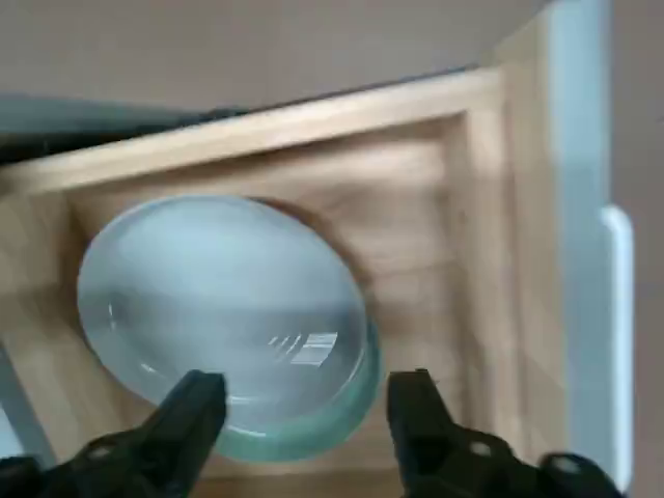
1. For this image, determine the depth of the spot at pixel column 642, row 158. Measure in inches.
15.7
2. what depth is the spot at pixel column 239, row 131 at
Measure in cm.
16.9
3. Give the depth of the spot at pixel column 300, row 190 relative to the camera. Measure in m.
0.256
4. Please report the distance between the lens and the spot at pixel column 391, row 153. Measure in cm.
24.3
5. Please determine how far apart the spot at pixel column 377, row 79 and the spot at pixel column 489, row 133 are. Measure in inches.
10.7
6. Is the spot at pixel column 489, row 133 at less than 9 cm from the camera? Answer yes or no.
no
